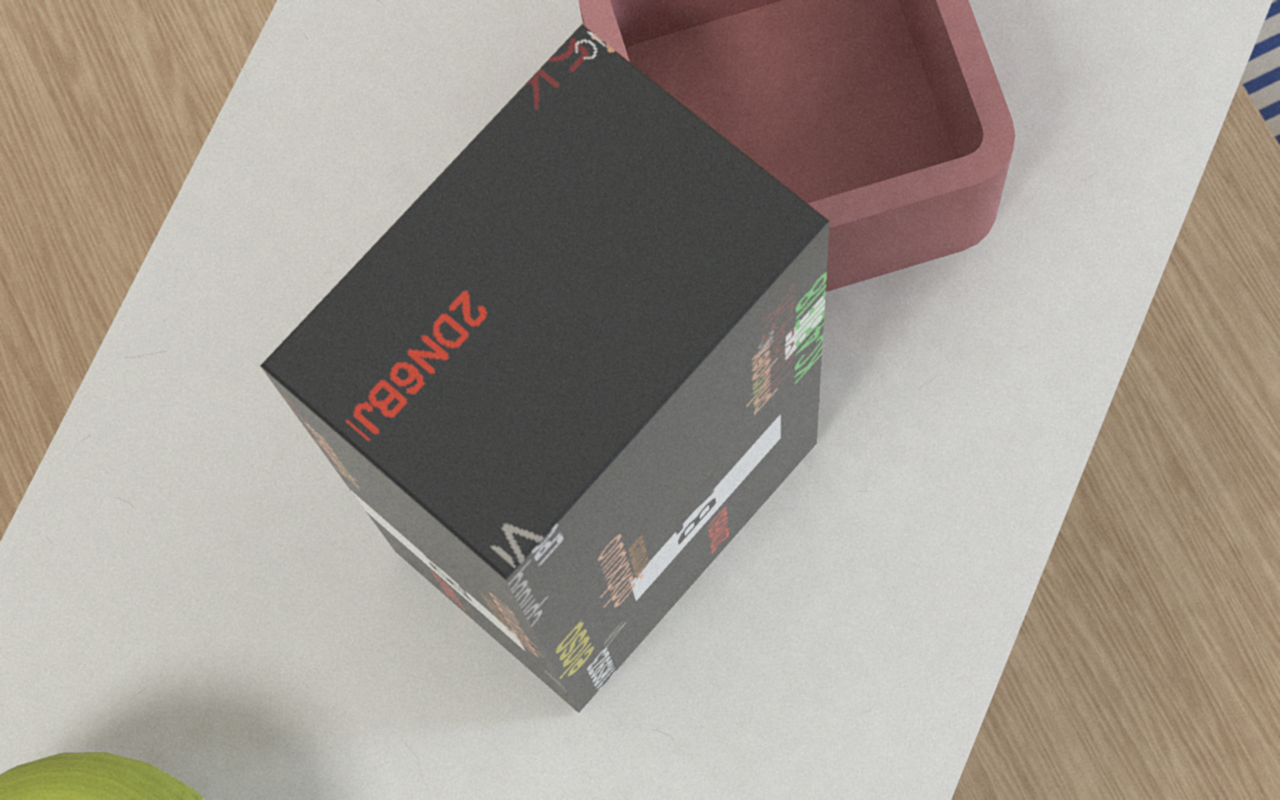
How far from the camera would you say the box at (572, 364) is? roughly 0.467 m
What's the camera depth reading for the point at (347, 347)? roughly 0.470 m
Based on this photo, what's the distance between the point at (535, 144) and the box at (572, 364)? roughly 0.046 m
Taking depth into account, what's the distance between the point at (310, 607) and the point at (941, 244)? roughly 0.192 m
